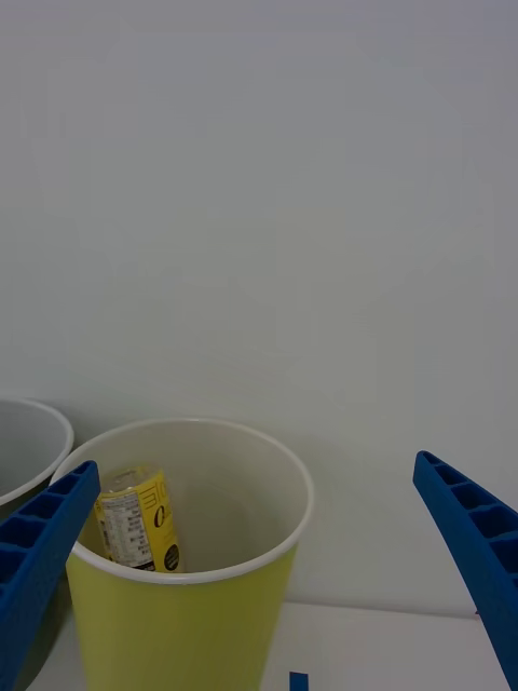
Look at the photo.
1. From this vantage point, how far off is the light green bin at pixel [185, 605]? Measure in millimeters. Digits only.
259
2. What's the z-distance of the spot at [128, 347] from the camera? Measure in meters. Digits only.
0.433
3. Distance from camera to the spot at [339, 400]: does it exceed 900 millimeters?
No.
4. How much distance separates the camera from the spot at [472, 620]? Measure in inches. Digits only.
19.9
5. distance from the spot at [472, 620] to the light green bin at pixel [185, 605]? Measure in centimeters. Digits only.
42.8
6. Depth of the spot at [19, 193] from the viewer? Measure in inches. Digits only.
15.5
